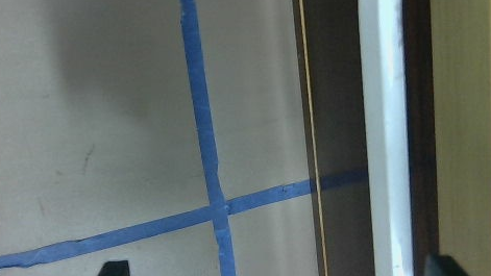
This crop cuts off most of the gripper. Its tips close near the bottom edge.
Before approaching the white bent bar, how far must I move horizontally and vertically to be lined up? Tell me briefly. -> It needs 3.3 centimetres right and 4.0 centimetres up.
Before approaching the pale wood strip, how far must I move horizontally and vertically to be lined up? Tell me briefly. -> It needs 5.9 centimetres right and 7.2 centimetres up.
